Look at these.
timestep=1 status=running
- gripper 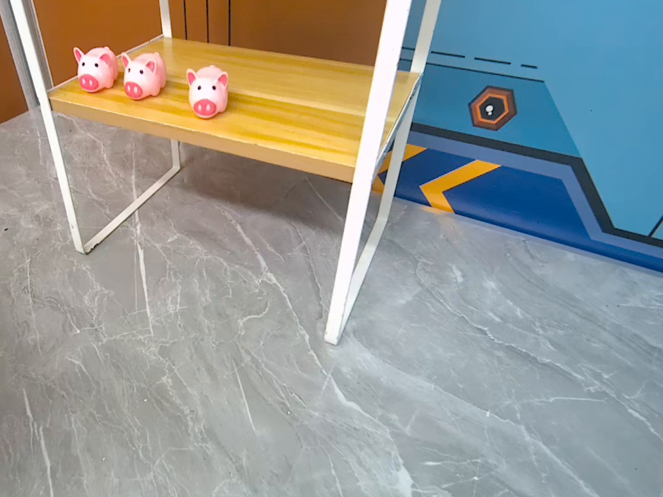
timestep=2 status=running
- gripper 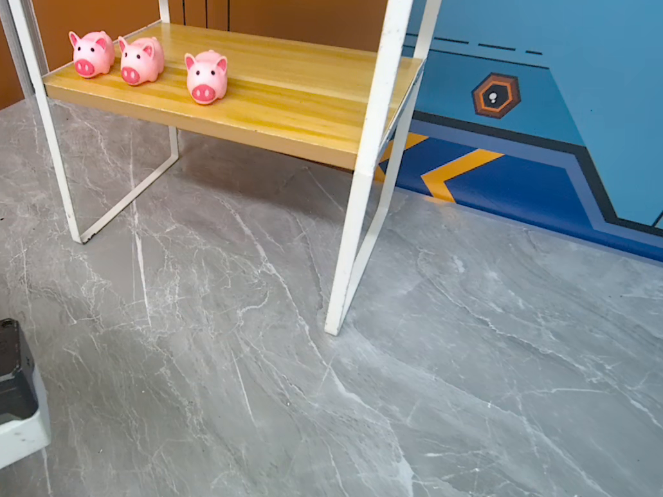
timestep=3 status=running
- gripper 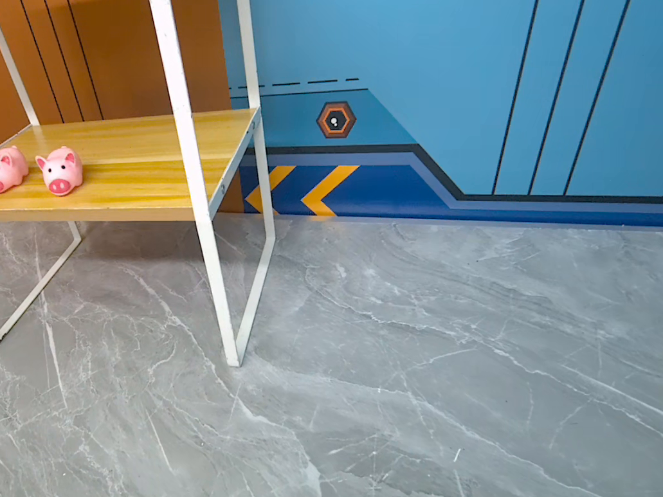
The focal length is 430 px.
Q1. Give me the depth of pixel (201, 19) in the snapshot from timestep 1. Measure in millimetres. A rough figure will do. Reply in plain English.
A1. Its depth is about 597 mm.

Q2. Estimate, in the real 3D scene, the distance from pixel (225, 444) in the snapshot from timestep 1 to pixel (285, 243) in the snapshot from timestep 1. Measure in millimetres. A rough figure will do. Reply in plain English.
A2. Looks like 238 mm.

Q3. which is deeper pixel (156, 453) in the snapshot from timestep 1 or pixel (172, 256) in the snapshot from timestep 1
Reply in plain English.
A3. Pixel (172, 256) in the snapshot from timestep 1, I'd say.

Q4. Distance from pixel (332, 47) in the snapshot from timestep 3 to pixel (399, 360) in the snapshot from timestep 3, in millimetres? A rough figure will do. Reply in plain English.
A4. The distance is about 336 mm.

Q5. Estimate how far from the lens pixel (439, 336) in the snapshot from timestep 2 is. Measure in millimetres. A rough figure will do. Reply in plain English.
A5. Roughly 416 mm from the viewpoint.

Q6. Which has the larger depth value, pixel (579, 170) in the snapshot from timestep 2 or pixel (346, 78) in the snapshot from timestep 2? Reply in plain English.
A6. Pixel (579, 170) in the snapshot from timestep 2, it's more distant.

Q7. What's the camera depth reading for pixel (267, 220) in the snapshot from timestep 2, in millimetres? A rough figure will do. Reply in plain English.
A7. About 504 mm from the camera.

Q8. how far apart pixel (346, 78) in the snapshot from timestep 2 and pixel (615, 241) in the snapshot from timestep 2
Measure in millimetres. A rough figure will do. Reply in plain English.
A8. Roughly 379 mm.

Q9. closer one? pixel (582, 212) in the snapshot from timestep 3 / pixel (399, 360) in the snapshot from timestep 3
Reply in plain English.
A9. It looks like pixel (399, 360) in the snapshot from timestep 3 is nearer.

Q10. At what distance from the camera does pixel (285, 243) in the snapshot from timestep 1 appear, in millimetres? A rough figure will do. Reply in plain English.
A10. 496 mm or so.

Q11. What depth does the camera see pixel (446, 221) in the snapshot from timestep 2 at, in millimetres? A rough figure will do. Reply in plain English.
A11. The depth is 552 mm.

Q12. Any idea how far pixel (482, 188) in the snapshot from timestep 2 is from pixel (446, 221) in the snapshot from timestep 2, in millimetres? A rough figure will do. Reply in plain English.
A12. They're about 81 mm apart.

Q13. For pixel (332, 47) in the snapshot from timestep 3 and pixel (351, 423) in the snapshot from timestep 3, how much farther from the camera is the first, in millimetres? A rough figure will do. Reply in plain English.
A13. 170 mm behind.

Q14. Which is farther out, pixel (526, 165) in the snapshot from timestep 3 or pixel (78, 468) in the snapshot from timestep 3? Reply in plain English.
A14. It's pixel (526, 165) in the snapshot from timestep 3.

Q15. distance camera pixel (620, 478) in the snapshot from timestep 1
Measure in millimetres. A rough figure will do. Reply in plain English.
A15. The depth is 356 mm.

